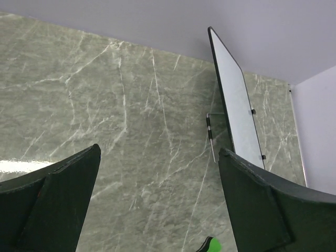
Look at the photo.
Measured sideways from the fingers, the position of the whiteboard at pixel (236, 105) is 16.6 cm to the right.
For the fingertips to be even with the whiteboard at pixel (236, 105), the arm must advance 27.0 cm.
